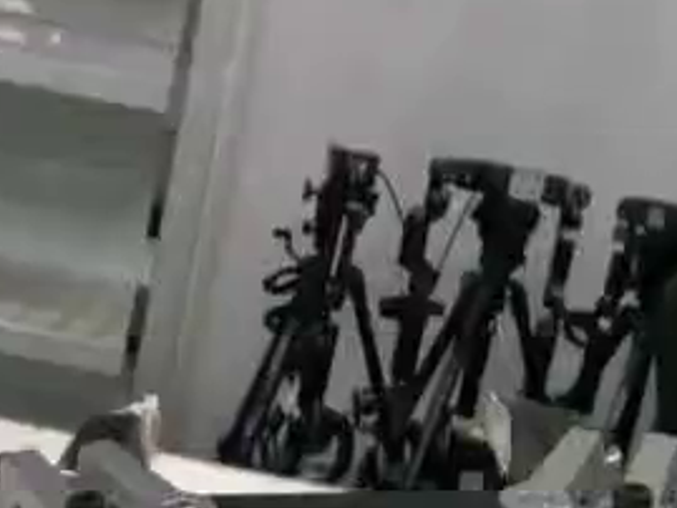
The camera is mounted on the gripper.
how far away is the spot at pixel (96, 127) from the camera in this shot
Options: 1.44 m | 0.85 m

1.44 m

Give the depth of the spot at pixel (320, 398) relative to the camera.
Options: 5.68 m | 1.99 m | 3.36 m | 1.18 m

1.18 m

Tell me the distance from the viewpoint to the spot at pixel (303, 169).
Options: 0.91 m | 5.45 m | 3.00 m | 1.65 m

1.65 m

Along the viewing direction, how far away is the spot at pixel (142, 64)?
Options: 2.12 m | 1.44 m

1.44 m

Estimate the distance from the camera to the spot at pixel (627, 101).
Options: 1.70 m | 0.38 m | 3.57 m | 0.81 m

1.70 m

